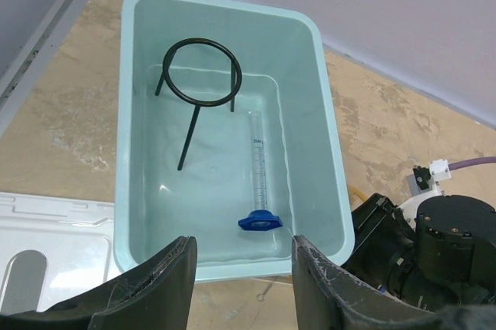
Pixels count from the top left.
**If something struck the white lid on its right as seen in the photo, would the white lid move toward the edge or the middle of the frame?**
the edge

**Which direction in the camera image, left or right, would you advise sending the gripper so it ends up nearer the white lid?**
left

